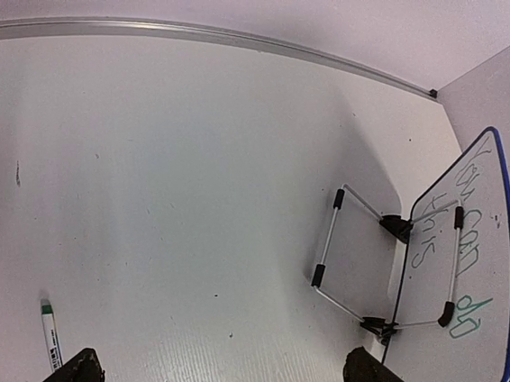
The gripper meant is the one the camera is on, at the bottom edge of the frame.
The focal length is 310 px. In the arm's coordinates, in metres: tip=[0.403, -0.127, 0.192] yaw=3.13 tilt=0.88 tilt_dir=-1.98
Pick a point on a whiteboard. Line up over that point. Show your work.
Whiteboard: at (478, 342)
Going straight down, the gripper lands at: (140, 332)
Offset right in the picture ≈ 0.249 m
Offset up in the picture ≈ -0.028 m
Picture right, in the arm's axes = (cos(yaw), sin(yaw)) = (cos(3.13), sin(3.13)) = (-1.000, 0.012)
Picture up, in the arm's axes = (-sin(yaw), cos(yaw)) = (-0.012, -1.000)
Move = offset right × picture right + offset up × picture up = 0.249 × (-1.000, 0.012) + (-0.028) × (-0.012, -1.000) = (-0.249, 0.031) m
New position = tip + move = (0.403, -0.127) + (-0.249, 0.031) = (0.154, -0.096) m
Length of the move = √((-0.249)² + 0.031²) = 0.251 m
Already lined up (within 0.02 m)? 0.251 ≥ 0.02, so no
